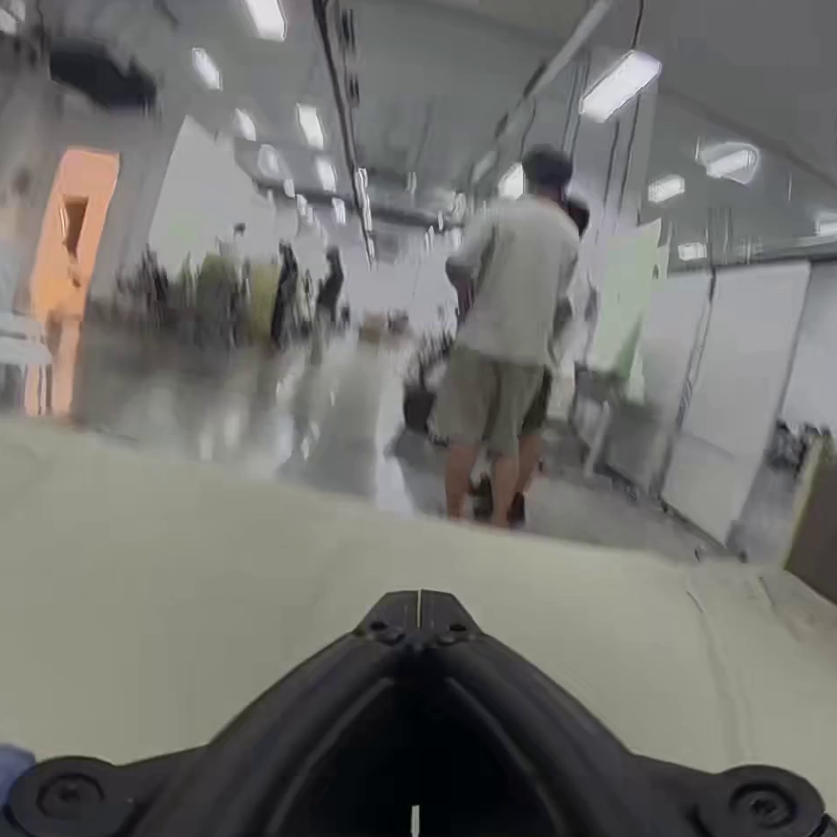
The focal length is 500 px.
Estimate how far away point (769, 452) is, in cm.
243.2
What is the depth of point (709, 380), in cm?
314.8
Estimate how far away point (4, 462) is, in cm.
60.5
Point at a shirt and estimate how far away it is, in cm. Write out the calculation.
Pixel: (514, 257)
Endpoints: (447, 265), (567, 288)
Size in pixels = √((567 − 447)² + (288 − 265)²) = 122 px
Physical size ≈ 49.6 cm
Distance from the camera = focal length × physical size / size in pixels = 500 × 49.6 / 122 = 203.3 cm
